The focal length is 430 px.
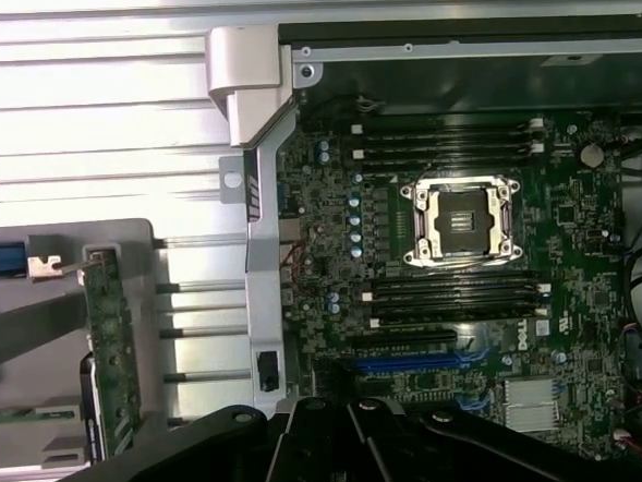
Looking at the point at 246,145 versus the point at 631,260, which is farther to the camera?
the point at 631,260

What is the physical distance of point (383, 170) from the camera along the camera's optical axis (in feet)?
1.173

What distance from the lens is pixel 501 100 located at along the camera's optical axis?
333 millimetres

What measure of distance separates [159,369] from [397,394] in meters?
0.207

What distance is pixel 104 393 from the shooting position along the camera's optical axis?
0.296m

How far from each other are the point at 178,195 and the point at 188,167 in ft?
0.085

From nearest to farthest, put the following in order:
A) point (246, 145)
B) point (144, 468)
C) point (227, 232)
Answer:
point (144, 468)
point (246, 145)
point (227, 232)

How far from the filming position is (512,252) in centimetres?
36.4

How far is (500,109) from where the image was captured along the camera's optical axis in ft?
1.159

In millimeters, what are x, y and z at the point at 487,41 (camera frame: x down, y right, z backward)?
(-97, 82, -209)

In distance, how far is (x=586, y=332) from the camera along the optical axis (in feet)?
1.220

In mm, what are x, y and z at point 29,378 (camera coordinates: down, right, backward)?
(119, -251, -362)

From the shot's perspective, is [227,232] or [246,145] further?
[227,232]

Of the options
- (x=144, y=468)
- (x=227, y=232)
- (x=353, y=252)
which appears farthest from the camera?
(x=227, y=232)

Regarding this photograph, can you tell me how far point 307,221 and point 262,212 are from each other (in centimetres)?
13.7

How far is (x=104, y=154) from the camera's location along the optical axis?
1.206 feet

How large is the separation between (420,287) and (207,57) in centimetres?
24.3

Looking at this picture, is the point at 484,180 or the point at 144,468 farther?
the point at 484,180

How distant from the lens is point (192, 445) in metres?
0.086

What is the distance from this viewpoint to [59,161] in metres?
0.366

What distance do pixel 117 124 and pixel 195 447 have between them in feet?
1.146

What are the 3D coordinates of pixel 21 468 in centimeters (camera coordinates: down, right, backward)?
(20.0, -26.3, -36.9)

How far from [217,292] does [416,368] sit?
0.183m
